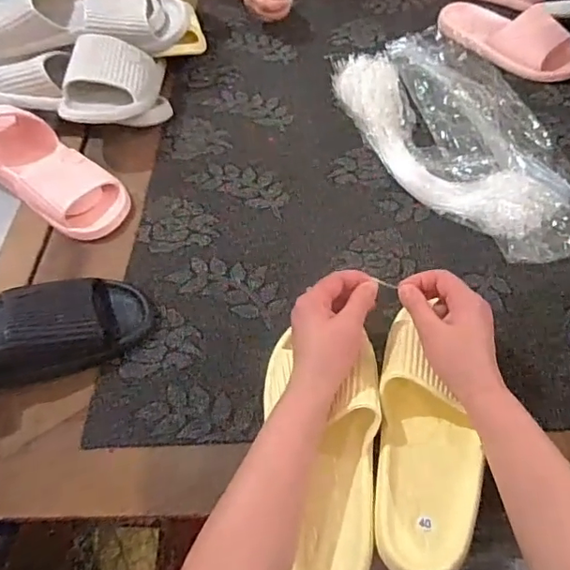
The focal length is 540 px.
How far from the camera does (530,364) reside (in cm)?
54.7

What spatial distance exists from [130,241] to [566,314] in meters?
0.535

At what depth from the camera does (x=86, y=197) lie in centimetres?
72.4

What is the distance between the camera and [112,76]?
760 mm

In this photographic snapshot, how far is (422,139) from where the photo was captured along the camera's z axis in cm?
76.4

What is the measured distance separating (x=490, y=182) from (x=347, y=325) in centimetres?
29.4

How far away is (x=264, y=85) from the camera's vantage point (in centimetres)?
87.9

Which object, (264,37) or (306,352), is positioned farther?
(264,37)

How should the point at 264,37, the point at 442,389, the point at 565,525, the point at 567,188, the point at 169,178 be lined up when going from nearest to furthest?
the point at 565,525, the point at 442,389, the point at 567,188, the point at 169,178, the point at 264,37

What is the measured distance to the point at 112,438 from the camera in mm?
547

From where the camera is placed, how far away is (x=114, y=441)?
54.6cm

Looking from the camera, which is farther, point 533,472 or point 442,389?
point 442,389

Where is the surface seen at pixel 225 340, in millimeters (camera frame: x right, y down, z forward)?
(-61, 60, 603)

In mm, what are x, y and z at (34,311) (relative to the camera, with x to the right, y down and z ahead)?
(-251, 26, 588)

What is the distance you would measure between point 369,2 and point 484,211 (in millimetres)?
575

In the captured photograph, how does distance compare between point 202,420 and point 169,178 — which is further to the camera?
point 169,178

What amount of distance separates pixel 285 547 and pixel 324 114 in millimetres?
596

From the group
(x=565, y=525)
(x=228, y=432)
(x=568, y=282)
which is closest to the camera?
(x=565, y=525)

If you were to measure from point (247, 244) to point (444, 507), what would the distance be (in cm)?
37.6

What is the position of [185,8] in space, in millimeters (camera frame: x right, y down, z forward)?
(-145, -418, 840)

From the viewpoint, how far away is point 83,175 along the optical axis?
734 millimetres

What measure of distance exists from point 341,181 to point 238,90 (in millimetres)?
264

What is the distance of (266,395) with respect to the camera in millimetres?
541
